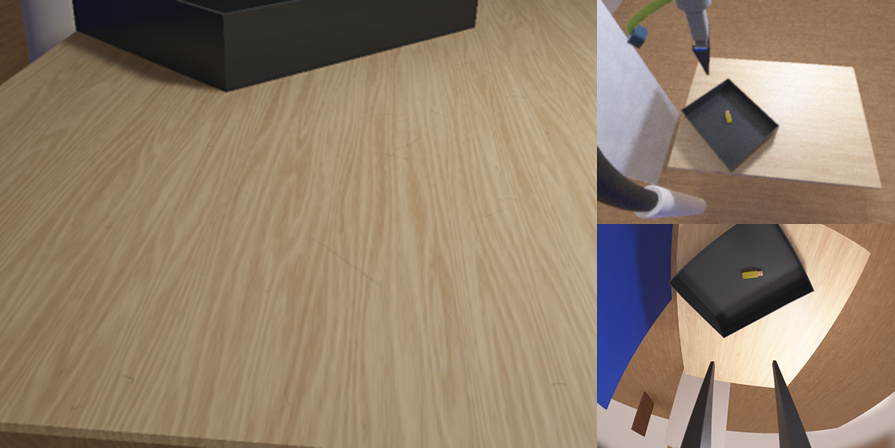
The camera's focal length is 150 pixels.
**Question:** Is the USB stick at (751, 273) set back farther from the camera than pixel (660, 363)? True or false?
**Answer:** False

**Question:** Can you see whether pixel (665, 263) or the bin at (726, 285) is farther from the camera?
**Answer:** Pixel (665, 263) is deeper.

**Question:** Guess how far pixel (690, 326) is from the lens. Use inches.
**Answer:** Around 19.5 in.

